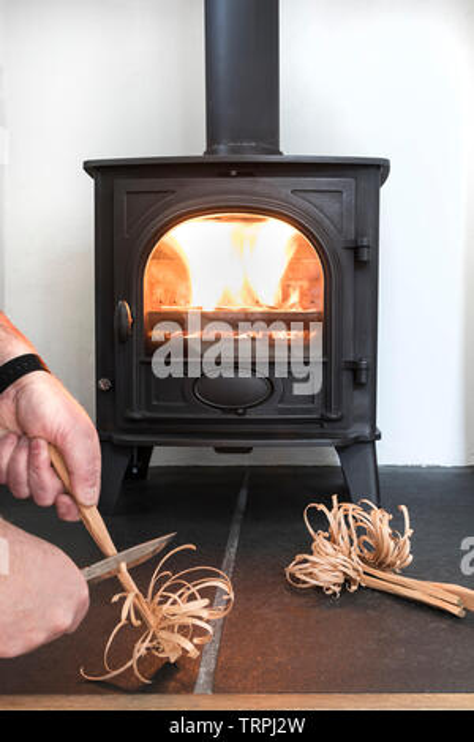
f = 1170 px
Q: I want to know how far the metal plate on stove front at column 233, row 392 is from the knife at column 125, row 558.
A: ~76.5 centimetres
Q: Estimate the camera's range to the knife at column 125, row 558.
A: ~111.2 centimetres
